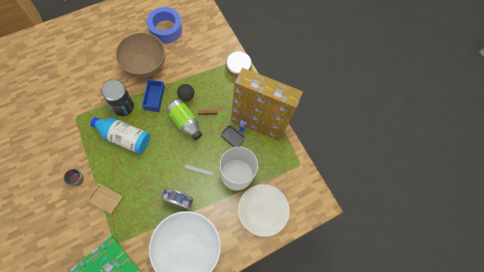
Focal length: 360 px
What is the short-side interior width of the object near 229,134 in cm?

4.0 centimetres.

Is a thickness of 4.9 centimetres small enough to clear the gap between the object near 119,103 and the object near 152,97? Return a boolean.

False

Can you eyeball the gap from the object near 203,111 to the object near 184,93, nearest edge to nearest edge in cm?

3.8 centimetres.

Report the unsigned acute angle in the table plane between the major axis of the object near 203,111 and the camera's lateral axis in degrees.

3 degrees.

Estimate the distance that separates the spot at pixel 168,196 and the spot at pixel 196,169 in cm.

13.9 centimetres.

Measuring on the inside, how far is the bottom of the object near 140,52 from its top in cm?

6.3 centimetres.

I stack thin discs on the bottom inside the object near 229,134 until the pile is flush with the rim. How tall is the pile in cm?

1.1 centimetres.

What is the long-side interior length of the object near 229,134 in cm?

6.3 centimetres.

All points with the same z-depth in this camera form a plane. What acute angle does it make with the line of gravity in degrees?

70 degrees.

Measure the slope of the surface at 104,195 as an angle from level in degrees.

1 degree.

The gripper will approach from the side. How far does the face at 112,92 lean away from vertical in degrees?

90 degrees.

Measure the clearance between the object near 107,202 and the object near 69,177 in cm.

4.2 centimetres.

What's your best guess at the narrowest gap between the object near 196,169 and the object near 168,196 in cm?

8.2 centimetres.

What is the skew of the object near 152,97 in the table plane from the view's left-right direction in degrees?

83 degrees.

